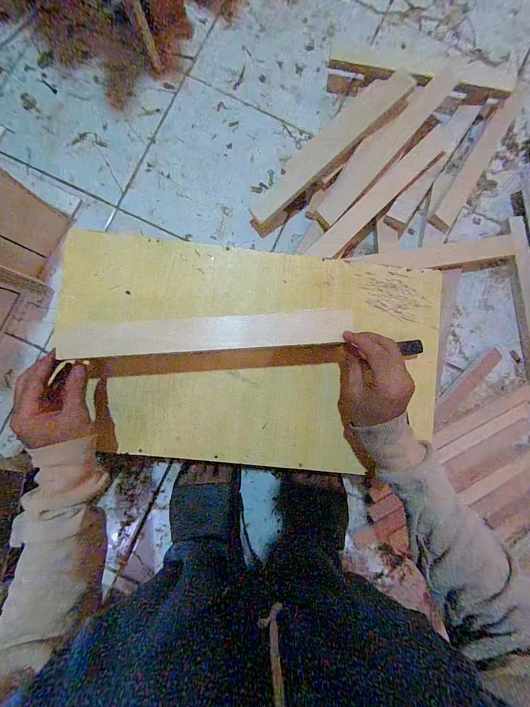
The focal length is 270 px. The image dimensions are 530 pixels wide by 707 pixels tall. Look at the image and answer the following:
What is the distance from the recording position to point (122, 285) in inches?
15.01

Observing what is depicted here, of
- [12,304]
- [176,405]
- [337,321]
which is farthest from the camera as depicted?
[12,304]

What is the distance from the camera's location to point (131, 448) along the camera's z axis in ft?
1.20

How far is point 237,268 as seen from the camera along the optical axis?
0.39 metres

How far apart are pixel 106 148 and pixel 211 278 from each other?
394mm

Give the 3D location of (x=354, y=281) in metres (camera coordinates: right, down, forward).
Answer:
(0.127, -0.103, 0.390)

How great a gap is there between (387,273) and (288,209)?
0.804 ft

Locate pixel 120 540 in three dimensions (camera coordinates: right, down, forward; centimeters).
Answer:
(-26.2, 33.8, 49.3)

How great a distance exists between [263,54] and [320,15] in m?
0.14

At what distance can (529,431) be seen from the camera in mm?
518

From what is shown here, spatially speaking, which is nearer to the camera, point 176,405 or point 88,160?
point 176,405

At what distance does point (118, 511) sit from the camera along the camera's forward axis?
0.50 meters

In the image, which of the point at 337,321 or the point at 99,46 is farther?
the point at 99,46

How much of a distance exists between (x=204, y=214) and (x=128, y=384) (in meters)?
0.35

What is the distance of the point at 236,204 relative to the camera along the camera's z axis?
531mm

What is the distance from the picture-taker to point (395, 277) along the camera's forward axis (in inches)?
15.59

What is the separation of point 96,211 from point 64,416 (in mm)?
405

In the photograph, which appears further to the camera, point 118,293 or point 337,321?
point 118,293

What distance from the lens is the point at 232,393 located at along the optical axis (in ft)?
1.25

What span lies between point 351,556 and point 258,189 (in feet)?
2.35

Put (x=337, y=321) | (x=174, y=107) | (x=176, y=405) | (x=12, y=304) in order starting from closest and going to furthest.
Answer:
1. (x=337, y=321)
2. (x=176, y=405)
3. (x=12, y=304)
4. (x=174, y=107)

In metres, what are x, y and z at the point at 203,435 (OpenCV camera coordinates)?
(-0.084, 0.113, 0.373)

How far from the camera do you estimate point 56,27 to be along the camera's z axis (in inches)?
20.47
